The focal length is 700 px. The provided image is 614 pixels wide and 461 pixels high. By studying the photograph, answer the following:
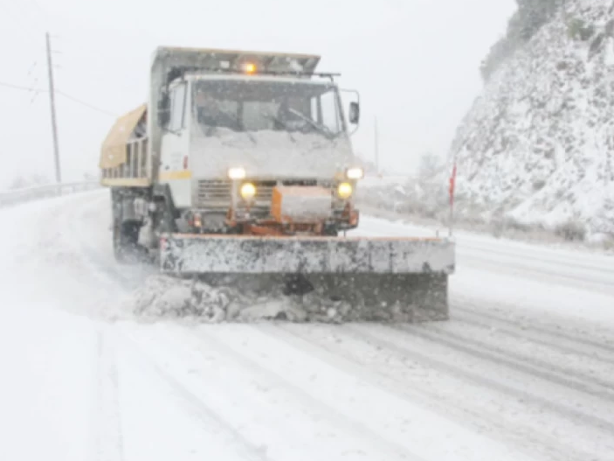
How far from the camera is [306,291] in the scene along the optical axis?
6790 mm

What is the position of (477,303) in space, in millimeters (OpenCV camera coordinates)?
(1833, 781, 7552)

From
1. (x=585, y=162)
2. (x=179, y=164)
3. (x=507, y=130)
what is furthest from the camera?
(x=507, y=130)

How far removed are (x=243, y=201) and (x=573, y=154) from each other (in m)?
19.4

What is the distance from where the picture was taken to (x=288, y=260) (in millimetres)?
6284

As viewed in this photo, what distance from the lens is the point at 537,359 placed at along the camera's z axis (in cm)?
517

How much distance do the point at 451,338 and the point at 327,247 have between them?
1340 millimetres

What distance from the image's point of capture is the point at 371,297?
6.64 m

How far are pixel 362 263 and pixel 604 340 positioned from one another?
214 cm

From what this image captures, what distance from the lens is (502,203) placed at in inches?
993

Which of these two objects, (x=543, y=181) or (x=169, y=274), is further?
(x=543, y=181)

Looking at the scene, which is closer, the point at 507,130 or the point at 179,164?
the point at 179,164

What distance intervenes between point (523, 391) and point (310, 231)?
329 cm

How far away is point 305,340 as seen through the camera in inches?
223

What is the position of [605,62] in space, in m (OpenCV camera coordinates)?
(10.73, -6.03, 25.04)

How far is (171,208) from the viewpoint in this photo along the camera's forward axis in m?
8.12

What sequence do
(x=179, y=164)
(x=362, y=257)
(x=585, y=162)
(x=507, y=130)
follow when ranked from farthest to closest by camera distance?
(x=507, y=130), (x=585, y=162), (x=179, y=164), (x=362, y=257)

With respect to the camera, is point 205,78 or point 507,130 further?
point 507,130

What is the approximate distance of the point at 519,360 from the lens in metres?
5.14

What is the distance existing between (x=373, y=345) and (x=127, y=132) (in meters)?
6.82

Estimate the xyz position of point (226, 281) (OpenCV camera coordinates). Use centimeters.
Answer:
(-75, 47, 656)

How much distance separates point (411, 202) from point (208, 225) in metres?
21.0

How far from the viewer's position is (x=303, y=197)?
7029 mm
